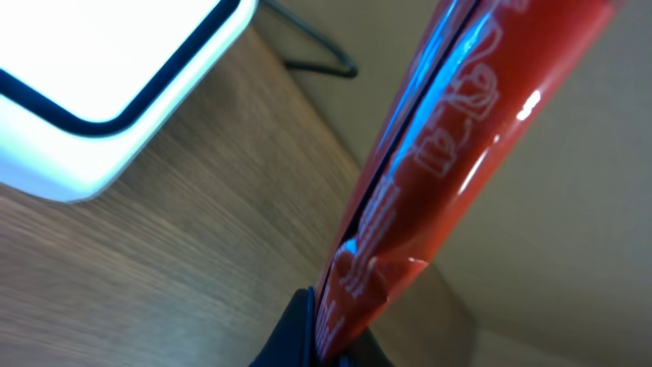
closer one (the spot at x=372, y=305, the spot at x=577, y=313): the spot at x=372, y=305
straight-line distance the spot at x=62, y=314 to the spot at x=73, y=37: 14 cm
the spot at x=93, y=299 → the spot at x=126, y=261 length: 2 cm
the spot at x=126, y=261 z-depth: 18 cm
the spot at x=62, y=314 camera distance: 16 cm
